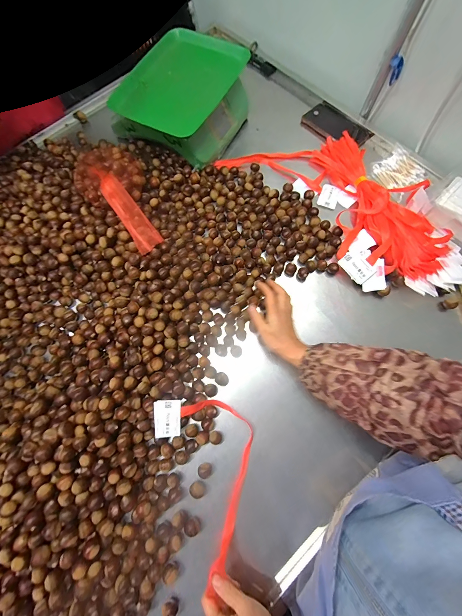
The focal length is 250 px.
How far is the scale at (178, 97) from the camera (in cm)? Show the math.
Edges: (128, 74), (247, 118)
True size ≈ 30.2 cm
Size in pixels = √((247 − 128)² + (118 − 74)²) = 127 px
Depth = focal length × true size ÷ size in pixels = 250 × 30.2 ÷ 127 = 59.4 cm
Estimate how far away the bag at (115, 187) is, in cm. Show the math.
Edges: (78, 156), (163, 240)
True size ≈ 25.4 cm
Size in pixels = √((163 − 78)² + (240 − 156)²) = 120 px
Depth = focal length × true size ÷ size in pixels = 250 × 25.4 ÷ 120 = 52.9 cm
